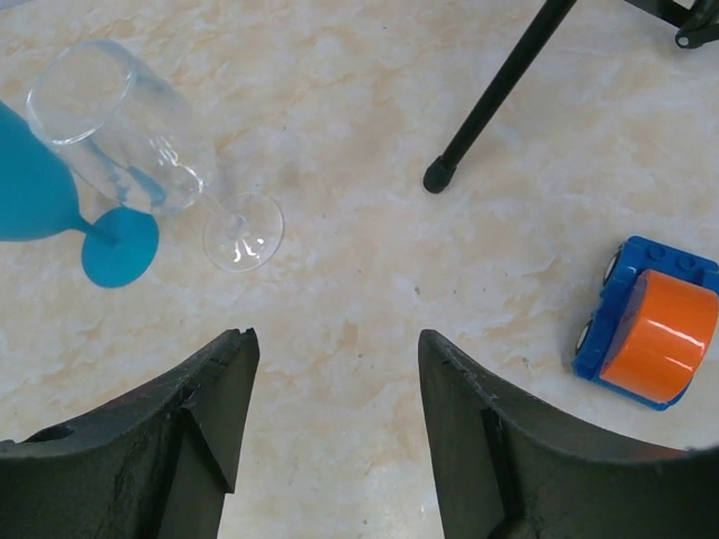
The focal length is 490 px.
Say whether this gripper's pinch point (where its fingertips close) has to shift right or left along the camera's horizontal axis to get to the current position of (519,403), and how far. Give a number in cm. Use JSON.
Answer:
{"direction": "right", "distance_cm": 3.8}

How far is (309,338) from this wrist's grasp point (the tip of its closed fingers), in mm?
202

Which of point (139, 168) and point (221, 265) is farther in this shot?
point (221, 265)

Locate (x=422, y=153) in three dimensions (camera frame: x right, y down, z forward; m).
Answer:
(0.048, -0.089, 0.374)

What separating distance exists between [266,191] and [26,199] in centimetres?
16.8

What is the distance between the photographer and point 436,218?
35.5 cm

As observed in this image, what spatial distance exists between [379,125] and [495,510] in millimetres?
348

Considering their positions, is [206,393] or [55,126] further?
[55,126]

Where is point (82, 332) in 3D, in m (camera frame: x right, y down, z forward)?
(-0.228, 0.052, 0.389)

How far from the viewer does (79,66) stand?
228mm

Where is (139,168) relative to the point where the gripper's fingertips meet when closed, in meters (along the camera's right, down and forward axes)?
(-0.100, -0.071, 0.089)

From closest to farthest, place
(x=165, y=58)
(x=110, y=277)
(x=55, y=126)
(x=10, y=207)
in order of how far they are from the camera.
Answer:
(x=55, y=126), (x=10, y=207), (x=110, y=277), (x=165, y=58)

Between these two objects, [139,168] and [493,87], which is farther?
[493,87]

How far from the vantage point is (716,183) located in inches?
12.67

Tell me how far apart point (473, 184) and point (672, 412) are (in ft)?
0.624

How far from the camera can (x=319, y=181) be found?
385 mm

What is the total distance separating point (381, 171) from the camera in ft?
1.234

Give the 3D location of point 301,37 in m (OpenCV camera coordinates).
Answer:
(-0.052, -0.209, 0.435)

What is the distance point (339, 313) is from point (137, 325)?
0.166 m

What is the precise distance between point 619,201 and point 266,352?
0.265m

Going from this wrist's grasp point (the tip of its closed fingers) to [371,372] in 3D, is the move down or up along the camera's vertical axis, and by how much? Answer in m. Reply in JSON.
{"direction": "down", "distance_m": 0.048}

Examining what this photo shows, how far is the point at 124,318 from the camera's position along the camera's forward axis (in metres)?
0.385

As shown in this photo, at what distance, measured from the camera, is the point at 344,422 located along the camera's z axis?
0.324 metres

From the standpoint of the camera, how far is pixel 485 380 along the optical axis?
0.104 metres

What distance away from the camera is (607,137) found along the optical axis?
347 mm

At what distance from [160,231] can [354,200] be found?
0.168 m

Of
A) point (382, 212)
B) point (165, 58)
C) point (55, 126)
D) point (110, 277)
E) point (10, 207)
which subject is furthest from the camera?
point (165, 58)
